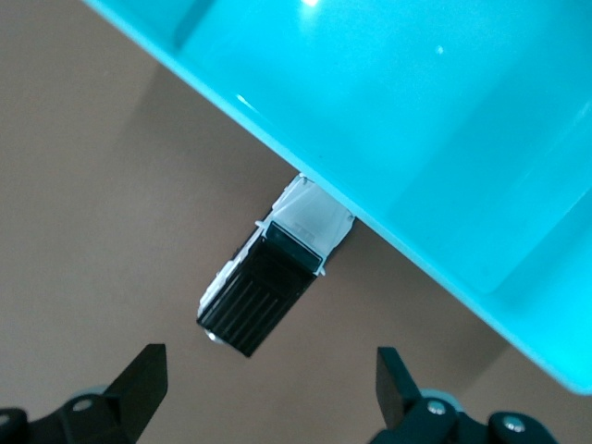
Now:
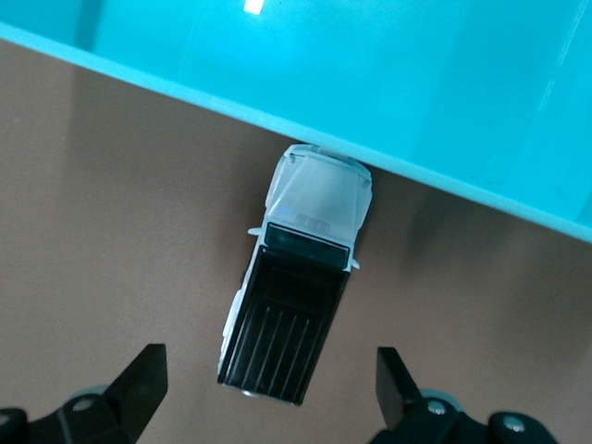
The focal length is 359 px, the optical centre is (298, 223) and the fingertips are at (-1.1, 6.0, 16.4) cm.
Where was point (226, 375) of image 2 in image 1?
[204, 318]
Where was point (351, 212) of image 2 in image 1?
[333, 234]
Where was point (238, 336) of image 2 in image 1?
[223, 293]
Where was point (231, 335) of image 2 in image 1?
[217, 291]
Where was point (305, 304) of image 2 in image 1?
[278, 288]
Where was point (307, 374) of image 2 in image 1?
[262, 337]
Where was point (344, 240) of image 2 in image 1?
[321, 252]
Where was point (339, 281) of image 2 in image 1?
[307, 280]
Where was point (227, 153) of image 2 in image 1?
[256, 157]
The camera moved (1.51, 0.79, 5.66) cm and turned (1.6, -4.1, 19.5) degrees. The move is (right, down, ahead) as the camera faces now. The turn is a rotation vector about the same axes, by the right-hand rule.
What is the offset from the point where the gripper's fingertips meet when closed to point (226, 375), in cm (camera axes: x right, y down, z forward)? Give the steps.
Same point in image 1: (204, 318)
Lens distortion: small
Without the rotation = (204, 318) rotated by (-1.6, 4.1, -19.5) degrees = (268, 349)
Disparity in x = 268 - 226 = 42 px
Pixels from centre = 268 - 298 = -30 px
Depth = (focal length * move right - pixels from centre * move ahead) / disparity = (359 * 1.51 - (-30) * 5.66) / 42 = (542.09 - (-169.8)) / 42 = 711.89 / 42 = 16.9 cm
Right of the camera = (x - centre x) * depth / focal length = (226 - 298) * 16.9 / 359 = -3.4 cm
Down from the camera = (y - centre y) * depth / focal length = (375 - 223) * 16.9 / 359 = 7.2 cm
Offset = (right, down, depth) - fingertips = (-3.4, 7.2, 16.9) - (-1.1, 6.0, 16.4) = (-2.3, 1.2, 0.5) cm
Is that point where the fingertips would close? maybe
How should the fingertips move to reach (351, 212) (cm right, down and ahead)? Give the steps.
Same point in image 1: (333, 234)
Lens distortion: small
Without the rotation = (333, 234) rotated by (-1.6, 4.1, -19.5) degrees = (362, 227)
Disparity in y = 227 - 212 = 15 px
Pixels from centre = 227 - 223 = 4 px
Depth = (focal length * move down - pixels from centre * move ahead) / disparity = (359 * 0.79 - 4 * 5.66) / 15 = (283.61 - 22.64) / 15 = 260.97 / 15 = 17.4 cm
Right of the camera = (x - centre x) * depth / focal length = (351 - 298) * 17.4 / 359 = 2.6 cm
Down from the camera = (y - centre y) * depth / focal length = (212 - 223) * 17.4 / 359 = -0.5 cm
Offset = (right, down, depth) - fingertips = (2.6, -0.5, 17.4) - (-1.1, 6.0, 16.4) = (3.7, -6.5, 1.0) cm
Is that point where the fingertips would close? no
